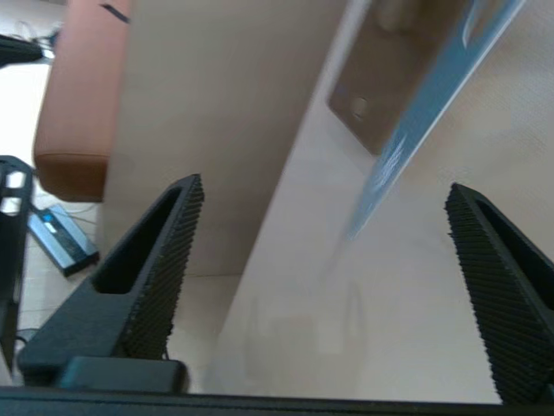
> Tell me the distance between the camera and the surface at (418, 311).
~29.5 centimeters
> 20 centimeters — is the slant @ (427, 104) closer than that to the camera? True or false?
False
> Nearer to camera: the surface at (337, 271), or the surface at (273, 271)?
The surface at (337, 271)
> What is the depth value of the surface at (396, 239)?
~29.9 centimeters
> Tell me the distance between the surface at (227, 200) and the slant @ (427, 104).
~72.0 centimeters
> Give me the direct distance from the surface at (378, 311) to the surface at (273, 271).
~18.4 centimeters
